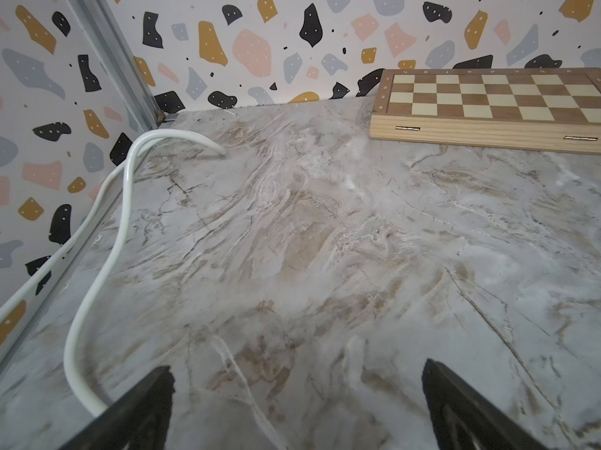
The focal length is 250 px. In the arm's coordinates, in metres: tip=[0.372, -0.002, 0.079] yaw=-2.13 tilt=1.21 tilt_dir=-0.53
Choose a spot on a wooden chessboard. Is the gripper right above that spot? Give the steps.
Wooden chessboard: at (560, 110)
Where the gripper would land: (310, 412)
Error right in the image ≈ 0.257 m
Error up in the image ≈ 0.225 m
Image right, in the arm's axes = (cos(yaw), sin(yaw)) = (cos(-2.13), sin(-2.13)) = (-0.531, -0.848)
Image up, in the arm's axes = (-sin(yaw), cos(yaw)) = (0.848, -0.531)
Move = error right × image right + error up × image up = 0.257 × (-0.531, -0.848) + 0.225 × (0.848, -0.531) = (0.054, -0.337) m
New position = tip + move = (0.372, -0.002) + (0.054, -0.337) = (0.426, -0.339) m
Length of the move = √(0.054² + (-0.337)²) = 0.341 m
Lined up (within 0.02 m)? 0.341 ≥ 0.02, so no
